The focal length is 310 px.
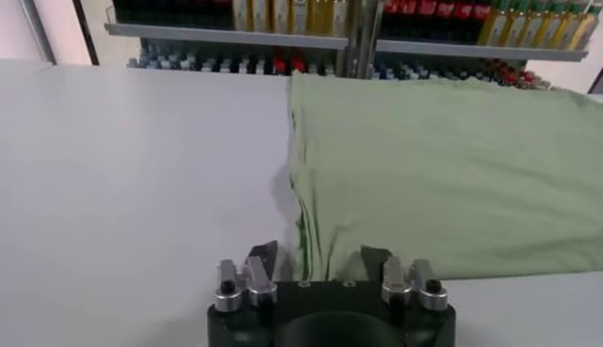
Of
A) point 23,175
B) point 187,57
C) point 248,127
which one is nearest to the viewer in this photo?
point 23,175

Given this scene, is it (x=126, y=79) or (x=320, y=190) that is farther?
(x=126, y=79)

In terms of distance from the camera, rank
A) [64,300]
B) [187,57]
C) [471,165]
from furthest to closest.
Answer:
[187,57] > [471,165] > [64,300]

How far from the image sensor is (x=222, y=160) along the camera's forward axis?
1.068 ft

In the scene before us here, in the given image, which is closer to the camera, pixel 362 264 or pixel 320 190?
pixel 362 264

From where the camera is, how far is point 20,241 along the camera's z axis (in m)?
0.225

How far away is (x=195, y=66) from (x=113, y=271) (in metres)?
1.185

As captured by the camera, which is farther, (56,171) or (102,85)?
(102,85)

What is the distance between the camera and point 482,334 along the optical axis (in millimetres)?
190

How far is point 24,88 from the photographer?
0.429 meters

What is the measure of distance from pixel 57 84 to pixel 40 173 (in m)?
0.236

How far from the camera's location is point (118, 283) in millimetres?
204

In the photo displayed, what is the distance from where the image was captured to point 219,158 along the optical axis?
0.328 meters

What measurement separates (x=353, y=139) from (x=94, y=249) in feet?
0.926

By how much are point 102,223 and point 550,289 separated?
1.111 ft

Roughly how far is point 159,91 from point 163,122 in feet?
0.327

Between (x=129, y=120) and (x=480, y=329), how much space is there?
1.346 feet

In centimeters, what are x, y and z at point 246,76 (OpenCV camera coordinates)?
(-9.4, -17.3, 52.9)

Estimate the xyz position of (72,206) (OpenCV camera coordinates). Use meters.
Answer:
(-0.191, 0.023, 0.256)

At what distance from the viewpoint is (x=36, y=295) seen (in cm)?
19.3

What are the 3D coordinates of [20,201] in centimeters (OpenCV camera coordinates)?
(-23.5, 1.9, 25.7)

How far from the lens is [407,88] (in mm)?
535

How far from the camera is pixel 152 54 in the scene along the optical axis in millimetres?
1332
